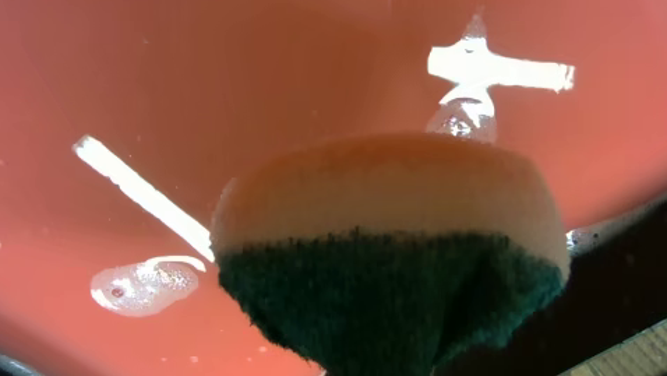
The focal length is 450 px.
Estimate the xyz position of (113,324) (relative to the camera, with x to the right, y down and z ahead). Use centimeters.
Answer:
(-7.7, 4.8, 16.5)

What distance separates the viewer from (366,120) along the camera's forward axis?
0.422ft

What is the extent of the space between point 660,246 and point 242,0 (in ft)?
0.453

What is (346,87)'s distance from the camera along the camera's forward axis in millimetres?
124

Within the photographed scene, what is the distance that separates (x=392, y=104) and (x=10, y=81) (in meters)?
0.100

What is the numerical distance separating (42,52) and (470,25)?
0.357ft

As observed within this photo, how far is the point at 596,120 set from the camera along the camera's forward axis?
125 millimetres

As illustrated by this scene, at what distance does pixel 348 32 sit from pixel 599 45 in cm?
6.7

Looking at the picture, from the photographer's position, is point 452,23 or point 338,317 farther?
point 452,23

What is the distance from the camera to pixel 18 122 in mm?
132

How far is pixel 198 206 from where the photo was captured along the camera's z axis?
14.3cm

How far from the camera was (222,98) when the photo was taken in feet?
0.417

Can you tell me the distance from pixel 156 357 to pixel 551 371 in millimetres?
138

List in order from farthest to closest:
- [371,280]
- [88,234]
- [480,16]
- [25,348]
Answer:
1. [25,348]
2. [88,234]
3. [480,16]
4. [371,280]

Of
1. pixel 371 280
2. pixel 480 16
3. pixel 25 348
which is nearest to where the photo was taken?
pixel 371 280

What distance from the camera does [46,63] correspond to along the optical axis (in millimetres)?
124

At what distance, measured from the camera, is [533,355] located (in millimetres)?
133

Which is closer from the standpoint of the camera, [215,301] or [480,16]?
[480,16]

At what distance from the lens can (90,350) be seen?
0.561 feet

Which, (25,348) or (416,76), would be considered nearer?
(416,76)

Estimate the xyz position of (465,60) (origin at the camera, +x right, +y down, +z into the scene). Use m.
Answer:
(0.035, -0.034, 0.120)

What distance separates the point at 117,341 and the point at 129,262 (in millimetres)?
37

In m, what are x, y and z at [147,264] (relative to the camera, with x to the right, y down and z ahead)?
(-0.060, 0.025, 0.153)
